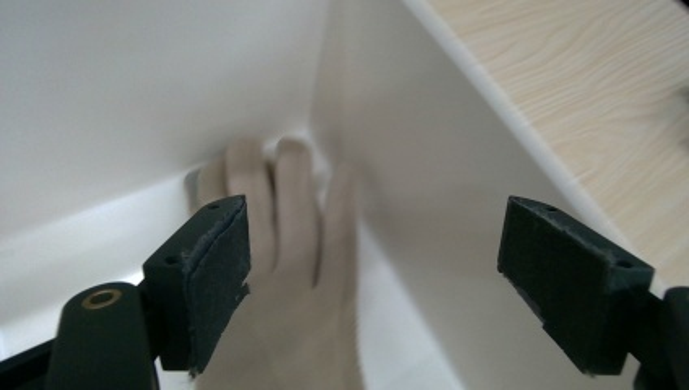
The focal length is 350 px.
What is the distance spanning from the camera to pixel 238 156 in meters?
0.24

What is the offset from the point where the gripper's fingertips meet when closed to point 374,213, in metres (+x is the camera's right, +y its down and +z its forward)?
(0.011, 0.005, 0.128)

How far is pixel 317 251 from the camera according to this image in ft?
0.76

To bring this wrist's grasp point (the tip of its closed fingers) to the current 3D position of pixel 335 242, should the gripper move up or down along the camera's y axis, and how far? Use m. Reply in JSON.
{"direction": "down", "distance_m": 0.024}

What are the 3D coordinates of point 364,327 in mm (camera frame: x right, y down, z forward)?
(12, 82, 218)

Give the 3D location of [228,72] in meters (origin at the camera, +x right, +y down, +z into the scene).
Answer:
(-0.069, -0.073, 0.209)

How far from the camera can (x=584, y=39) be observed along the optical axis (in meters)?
0.39

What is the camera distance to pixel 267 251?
0.23 metres

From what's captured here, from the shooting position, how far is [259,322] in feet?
0.68

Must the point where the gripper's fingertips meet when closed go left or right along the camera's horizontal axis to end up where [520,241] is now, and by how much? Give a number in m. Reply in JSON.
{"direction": "right", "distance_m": 0.036}

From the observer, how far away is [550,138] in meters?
0.31

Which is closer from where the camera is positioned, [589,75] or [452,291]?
[452,291]

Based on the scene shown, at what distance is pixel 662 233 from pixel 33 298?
17.71 inches

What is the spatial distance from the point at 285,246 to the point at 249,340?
2.32 inches

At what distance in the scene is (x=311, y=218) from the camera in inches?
9.32

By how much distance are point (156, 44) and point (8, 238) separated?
0.465 feet

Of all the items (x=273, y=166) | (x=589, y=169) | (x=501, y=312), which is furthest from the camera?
(x=589, y=169)

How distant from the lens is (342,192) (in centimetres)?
24.7

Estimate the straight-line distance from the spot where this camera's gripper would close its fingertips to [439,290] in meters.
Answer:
0.12

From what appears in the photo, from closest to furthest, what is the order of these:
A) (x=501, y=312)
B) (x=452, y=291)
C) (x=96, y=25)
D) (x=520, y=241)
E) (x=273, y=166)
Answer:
(x=520, y=241) → (x=96, y=25) → (x=501, y=312) → (x=452, y=291) → (x=273, y=166)

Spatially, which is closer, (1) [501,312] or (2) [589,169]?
(1) [501,312]

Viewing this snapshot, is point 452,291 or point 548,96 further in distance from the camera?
point 548,96

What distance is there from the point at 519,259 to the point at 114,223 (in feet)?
0.74

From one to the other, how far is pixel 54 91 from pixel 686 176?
19.13 inches

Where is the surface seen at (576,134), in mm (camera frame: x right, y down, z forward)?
(214, -57, 323)

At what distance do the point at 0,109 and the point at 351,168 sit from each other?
186 mm

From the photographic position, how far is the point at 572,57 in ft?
1.22
